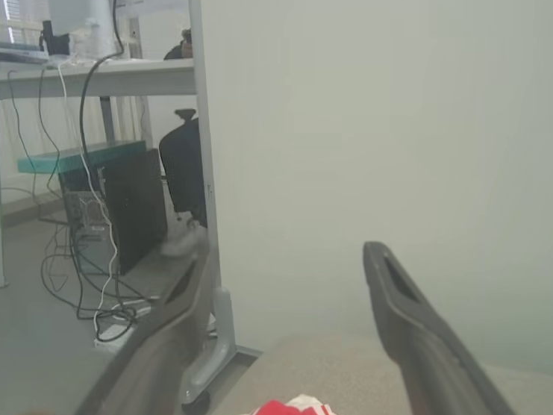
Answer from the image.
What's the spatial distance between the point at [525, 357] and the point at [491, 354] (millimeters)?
around 58 millimeters
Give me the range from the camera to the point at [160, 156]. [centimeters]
around 185.2 centimeters
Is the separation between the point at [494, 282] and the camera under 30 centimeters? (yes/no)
no
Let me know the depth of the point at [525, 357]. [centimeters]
around 64.8 centimeters
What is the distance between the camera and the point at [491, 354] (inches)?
around 26.4 inches
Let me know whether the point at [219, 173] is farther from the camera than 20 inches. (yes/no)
yes
